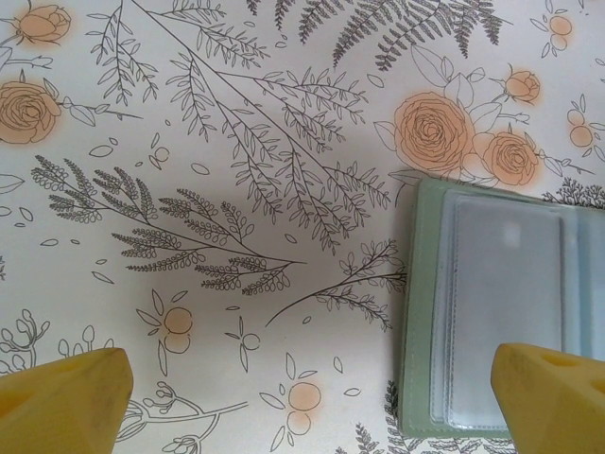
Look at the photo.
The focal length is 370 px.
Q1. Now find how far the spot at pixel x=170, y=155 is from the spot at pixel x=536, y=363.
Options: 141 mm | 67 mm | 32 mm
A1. 141 mm

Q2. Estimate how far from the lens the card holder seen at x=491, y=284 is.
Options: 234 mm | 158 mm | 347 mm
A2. 158 mm

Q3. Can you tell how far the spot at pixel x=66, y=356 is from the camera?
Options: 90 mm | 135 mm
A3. 135 mm

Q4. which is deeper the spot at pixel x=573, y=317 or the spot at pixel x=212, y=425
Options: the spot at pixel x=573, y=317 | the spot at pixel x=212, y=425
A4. the spot at pixel x=573, y=317

